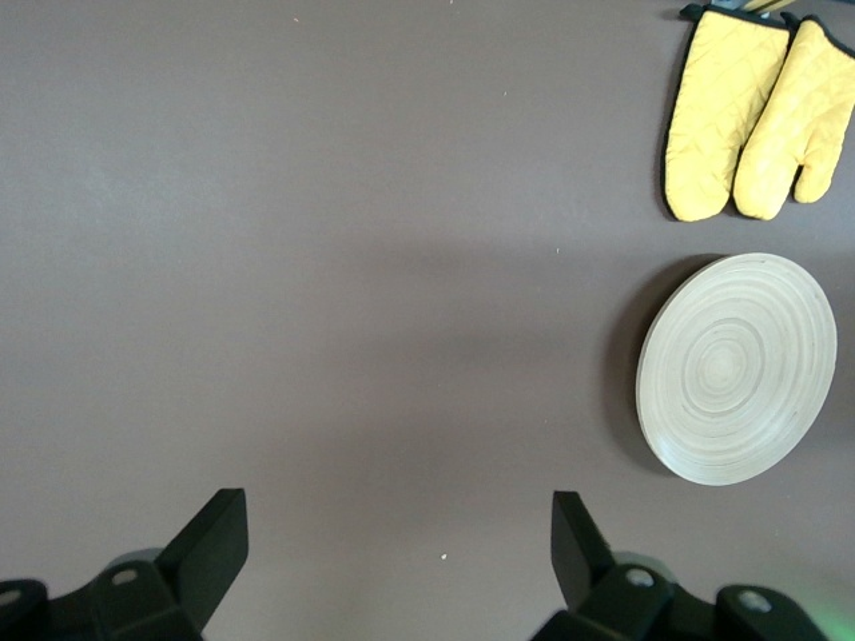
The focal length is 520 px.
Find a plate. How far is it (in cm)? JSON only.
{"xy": [740, 347], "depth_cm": 65.9}
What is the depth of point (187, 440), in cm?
53.2
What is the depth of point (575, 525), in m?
0.13
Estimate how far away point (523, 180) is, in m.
0.57
